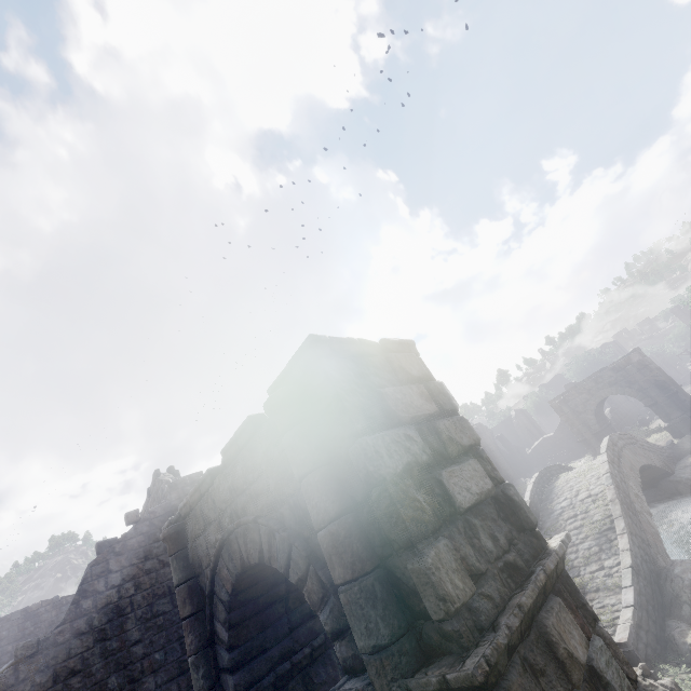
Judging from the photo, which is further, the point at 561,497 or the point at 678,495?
the point at 678,495

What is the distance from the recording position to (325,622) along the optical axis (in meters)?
4.53

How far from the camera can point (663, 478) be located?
17672 mm

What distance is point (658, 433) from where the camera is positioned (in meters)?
27.5

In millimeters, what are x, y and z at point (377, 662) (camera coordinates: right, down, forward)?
(324, 3228, 3520)

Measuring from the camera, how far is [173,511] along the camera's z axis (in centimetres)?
1225

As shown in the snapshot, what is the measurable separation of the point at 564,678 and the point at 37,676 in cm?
1249

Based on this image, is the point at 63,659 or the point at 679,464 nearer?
the point at 63,659

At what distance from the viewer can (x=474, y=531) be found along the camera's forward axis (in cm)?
424

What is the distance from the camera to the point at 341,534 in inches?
158

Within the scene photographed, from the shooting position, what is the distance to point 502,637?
321 centimetres

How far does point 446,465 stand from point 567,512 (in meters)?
13.4

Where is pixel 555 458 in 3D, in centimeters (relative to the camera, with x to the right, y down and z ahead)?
(2238, 1202, 3681)

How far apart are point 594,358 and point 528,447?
29.3 meters

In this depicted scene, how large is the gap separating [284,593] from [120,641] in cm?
662

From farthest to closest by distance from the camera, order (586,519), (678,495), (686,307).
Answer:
(686,307) → (678,495) → (586,519)

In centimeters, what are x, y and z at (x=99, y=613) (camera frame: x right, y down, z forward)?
(-715, 781, 1006)

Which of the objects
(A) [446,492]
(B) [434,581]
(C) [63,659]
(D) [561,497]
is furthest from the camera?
(D) [561,497]

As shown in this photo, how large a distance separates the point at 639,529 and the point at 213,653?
13.3m

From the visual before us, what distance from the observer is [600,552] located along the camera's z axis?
11797 millimetres

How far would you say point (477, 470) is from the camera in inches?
196

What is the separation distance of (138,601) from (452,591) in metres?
11.7
